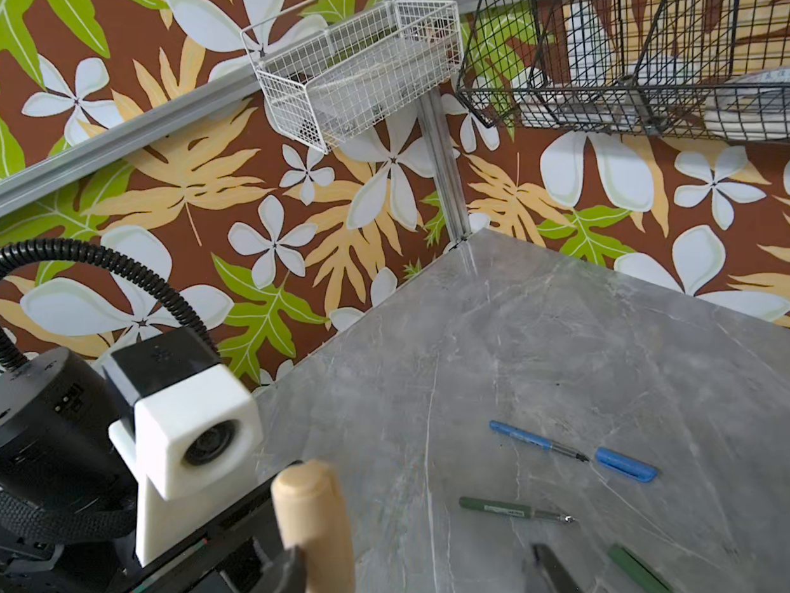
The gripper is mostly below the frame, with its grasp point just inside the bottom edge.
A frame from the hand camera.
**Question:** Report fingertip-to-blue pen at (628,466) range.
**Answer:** ~43.2 cm

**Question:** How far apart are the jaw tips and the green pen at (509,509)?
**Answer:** ~40.2 cm

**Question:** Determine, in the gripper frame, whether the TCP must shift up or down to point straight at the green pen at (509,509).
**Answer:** down

